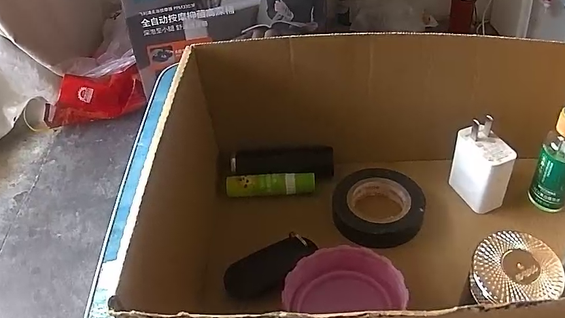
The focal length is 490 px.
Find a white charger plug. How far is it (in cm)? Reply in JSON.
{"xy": [482, 163], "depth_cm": 31.7}
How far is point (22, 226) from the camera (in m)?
1.057
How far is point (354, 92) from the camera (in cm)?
35.1
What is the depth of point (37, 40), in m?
1.145
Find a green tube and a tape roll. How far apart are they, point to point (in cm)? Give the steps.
Green tube: at (263, 183), depth ≈ 36.3 cm
Tape roll: at (376, 207), depth ≈ 34.8 cm
Offset across the image ≈ 8.4 cm
Depth offset = 36.3 - 34.8 = 1.5 cm
Straight-line distance = √(offset across the image² + depth offset²) = √(8.4² + 1.5²) = 8.5 cm
